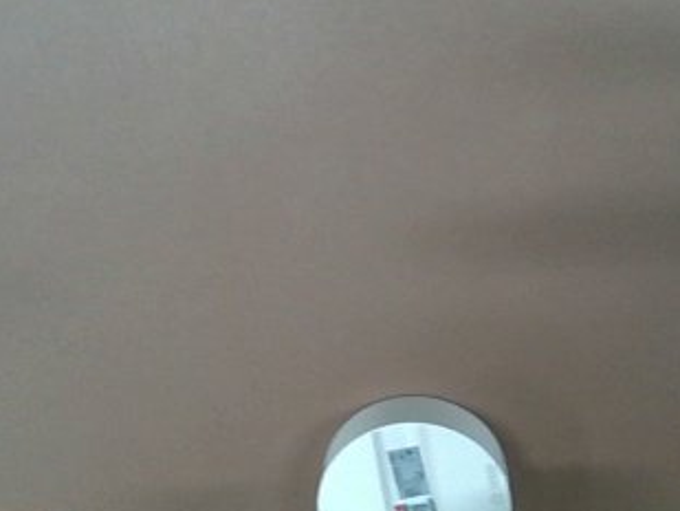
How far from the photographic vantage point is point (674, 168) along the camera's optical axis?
48.1cm

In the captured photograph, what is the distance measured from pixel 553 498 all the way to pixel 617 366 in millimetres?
99

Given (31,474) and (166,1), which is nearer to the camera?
(166,1)

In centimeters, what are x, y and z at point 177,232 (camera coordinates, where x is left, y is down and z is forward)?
(9.7, -1.4, 51.9)

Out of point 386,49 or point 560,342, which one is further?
point 560,342

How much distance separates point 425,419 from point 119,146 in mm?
242

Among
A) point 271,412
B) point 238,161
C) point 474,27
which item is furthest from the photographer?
point 271,412

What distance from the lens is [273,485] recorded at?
0.560 m

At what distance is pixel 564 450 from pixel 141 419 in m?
0.271

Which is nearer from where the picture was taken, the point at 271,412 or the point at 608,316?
the point at 608,316

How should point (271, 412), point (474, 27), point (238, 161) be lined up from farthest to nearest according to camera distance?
1. point (271, 412)
2. point (238, 161)
3. point (474, 27)

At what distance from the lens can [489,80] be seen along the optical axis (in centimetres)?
47.8

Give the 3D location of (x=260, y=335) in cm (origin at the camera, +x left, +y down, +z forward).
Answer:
(4.8, 5.0, 53.2)

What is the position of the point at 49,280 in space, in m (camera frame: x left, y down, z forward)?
(0.178, 0.016, 0.535)

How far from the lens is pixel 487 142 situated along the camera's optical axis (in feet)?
1.599

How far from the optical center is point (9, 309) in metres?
0.542

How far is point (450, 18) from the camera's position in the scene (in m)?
0.471

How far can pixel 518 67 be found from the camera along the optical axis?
18.68 inches

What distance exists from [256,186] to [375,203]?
0.232 feet

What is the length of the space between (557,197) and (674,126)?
77 mm

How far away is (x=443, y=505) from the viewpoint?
1.708 ft

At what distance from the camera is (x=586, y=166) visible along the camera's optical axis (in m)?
0.485

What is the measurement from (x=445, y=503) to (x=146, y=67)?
31.4 cm
